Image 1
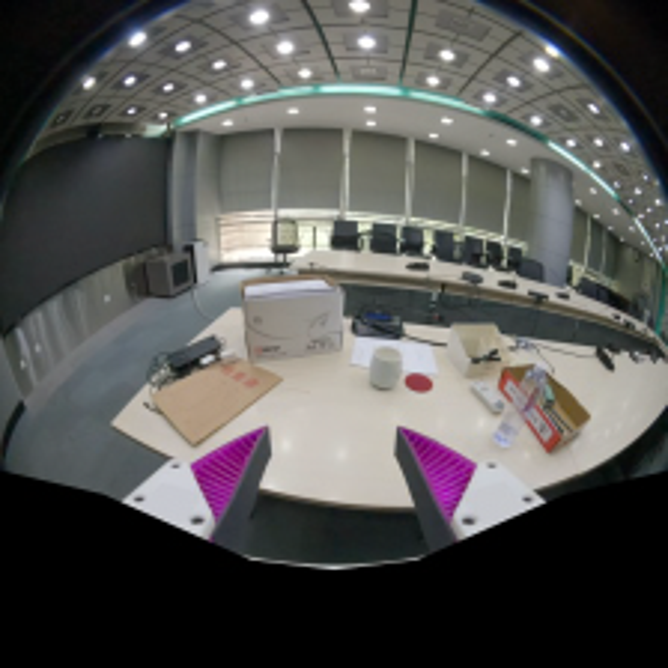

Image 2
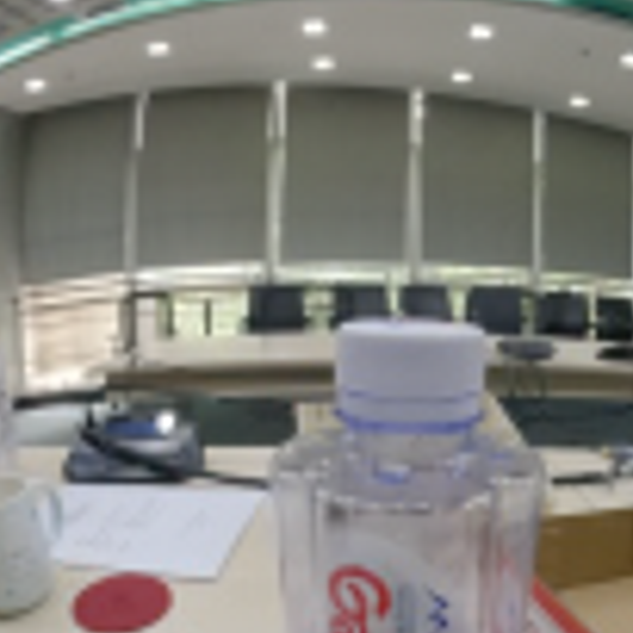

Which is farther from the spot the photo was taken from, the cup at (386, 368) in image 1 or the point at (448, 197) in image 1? Looks like the point at (448, 197) in image 1.
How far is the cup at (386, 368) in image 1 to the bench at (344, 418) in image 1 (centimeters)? roughly 17.9 cm
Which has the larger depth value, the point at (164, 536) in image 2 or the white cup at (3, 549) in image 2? The more distant is the point at (164, 536) in image 2.
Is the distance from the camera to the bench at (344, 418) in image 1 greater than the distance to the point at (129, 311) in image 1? no
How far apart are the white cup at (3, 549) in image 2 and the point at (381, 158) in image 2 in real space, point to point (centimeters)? Close to 532.6 cm.
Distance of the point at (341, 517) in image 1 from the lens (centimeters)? 103.8 cm.
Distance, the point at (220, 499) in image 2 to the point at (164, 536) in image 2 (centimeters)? That's roughly 10.5 cm.
